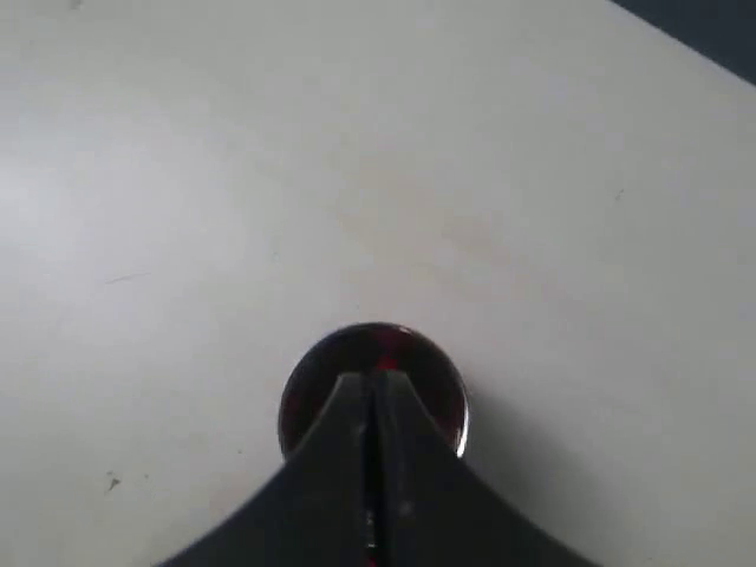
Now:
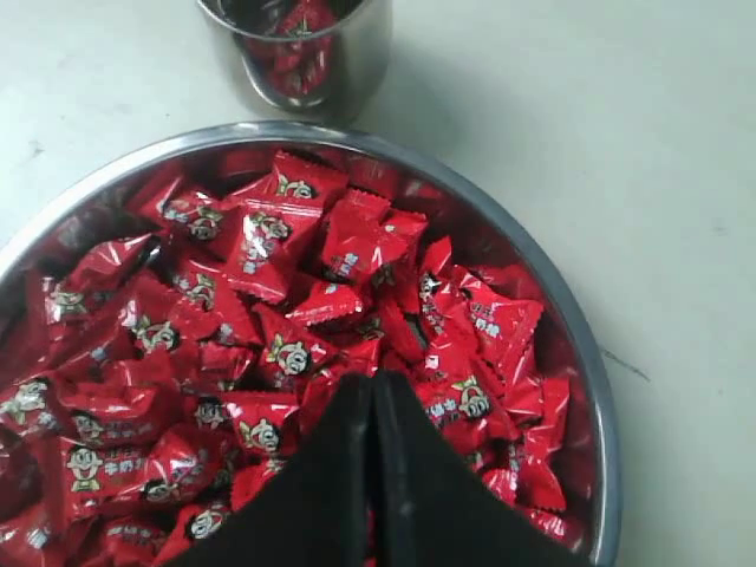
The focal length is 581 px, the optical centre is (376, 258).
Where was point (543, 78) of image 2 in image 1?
[612, 445]
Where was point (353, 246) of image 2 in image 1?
out of view
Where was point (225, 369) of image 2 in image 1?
out of view
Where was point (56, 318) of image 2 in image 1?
out of view
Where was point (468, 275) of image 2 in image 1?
out of view
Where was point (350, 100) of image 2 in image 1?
hidden
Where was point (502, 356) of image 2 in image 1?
out of view
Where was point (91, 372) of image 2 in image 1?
out of view
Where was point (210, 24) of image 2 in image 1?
hidden
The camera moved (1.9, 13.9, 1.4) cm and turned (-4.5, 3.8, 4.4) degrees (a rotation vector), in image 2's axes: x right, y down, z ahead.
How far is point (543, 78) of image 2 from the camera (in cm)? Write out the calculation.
Match in image 1: (612, 445)
Lens distortion: small
With the camera's turn undone = (612, 445) rotated by (4.5, -3.8, -4.4) degrees = (575, 376)
Shift in y = 376 − 78 = 298 px
Pixels from centre = 376 − 258 = 118 px
Depth = (focal length × move down − pixels from centre × move ahead) ÷ shift = (581 × 13.9 − 118 × 1.4) ÷ 298 = (8075.9 − 165.2) ÷ 298 = 7910.7 ÷ 298 = 26.5 cm
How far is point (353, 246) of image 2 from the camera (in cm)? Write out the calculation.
Match in image 1: out of view, so can't triangulate
Estimated depth ≈ 21.3 cm
